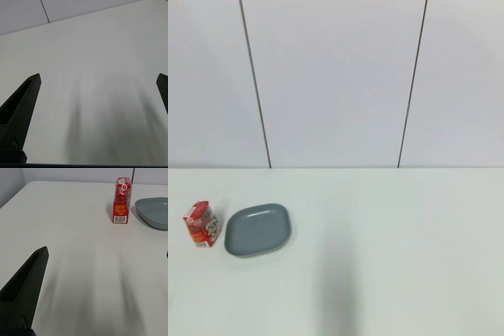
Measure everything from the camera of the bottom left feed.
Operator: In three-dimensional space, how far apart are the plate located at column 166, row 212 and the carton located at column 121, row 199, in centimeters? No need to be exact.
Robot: It's about 15cm.
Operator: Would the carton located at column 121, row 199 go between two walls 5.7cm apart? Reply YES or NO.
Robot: YES
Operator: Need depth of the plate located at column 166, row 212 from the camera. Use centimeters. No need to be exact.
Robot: Roughly 41cm from the viewpoint.
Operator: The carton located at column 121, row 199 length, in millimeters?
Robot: 94mm or so.
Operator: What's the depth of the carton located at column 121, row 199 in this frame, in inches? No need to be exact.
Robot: Close to 13in.
